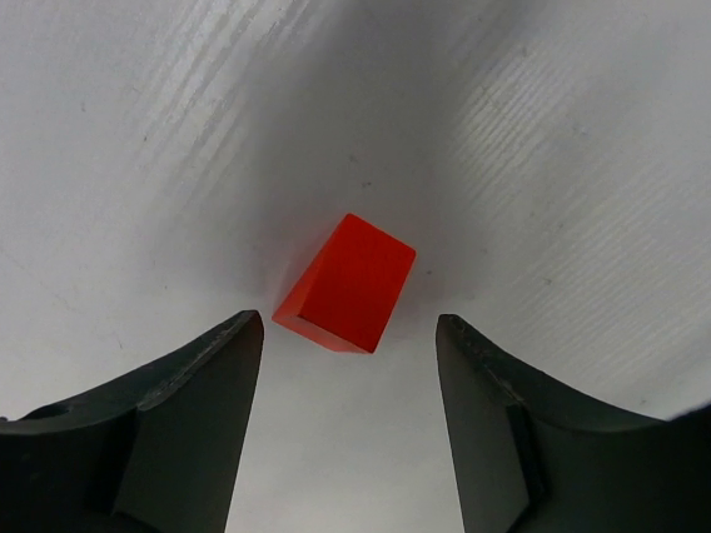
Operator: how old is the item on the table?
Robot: Can't tell from a photo
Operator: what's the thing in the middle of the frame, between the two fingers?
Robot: It's a red block with flat sides.
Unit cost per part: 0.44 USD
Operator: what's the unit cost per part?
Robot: 0.44 USD
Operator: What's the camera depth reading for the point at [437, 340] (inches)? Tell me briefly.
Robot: Around 6 inches.
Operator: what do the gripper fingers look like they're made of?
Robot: Dark plastic or rubber, by the look of it
